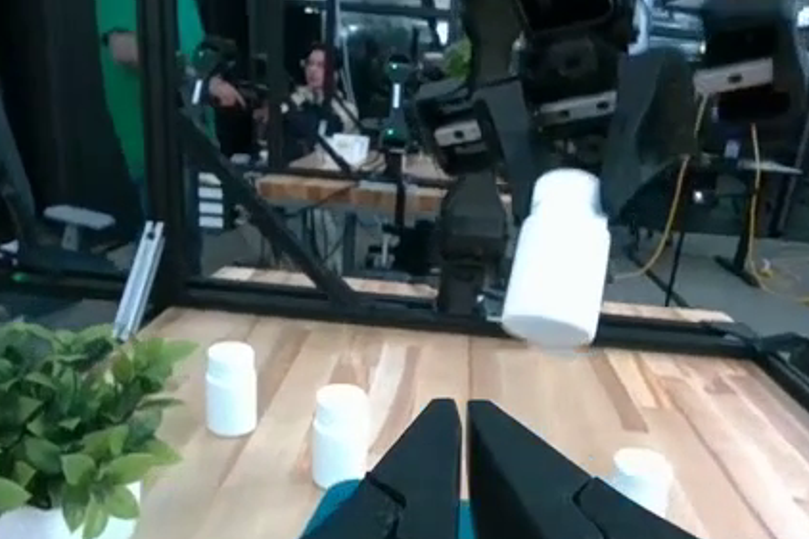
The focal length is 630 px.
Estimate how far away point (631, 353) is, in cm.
75.7
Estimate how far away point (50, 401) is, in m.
0.33
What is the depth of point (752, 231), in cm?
450.4
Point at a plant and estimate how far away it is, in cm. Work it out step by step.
Position in the image: (25, 426)
Edges: (6, 511), (21, 322)
Span in the image = √((21 - 6)² + (511 - 322)²) = 190 px
Physical span ≈ 9.3 cm
Distance from the camera = focal length · physical span / span in the image = 630 · 9.3 / 190 = 30.8 cm
